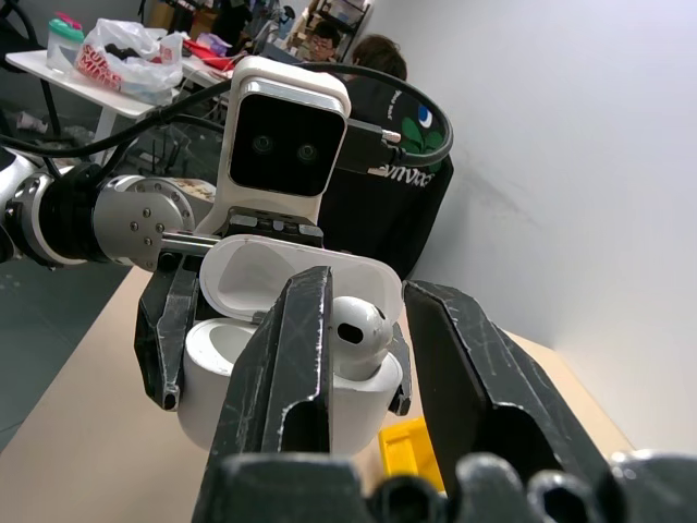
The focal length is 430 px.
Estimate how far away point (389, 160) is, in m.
0.195
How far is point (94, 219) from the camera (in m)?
0.263
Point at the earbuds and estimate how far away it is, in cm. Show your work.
Location: (359, 325)
Edges: (360, 381), (363, 301)
Size in pixels = √((363 − 360)² + (381 − 301)²) = 80 px
Physical size ≈ 2.0 cm
Depth = focal length × physical size / size in pixels = 430 × 2.0 / 80 = 10.8 cm
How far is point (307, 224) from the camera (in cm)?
18.9
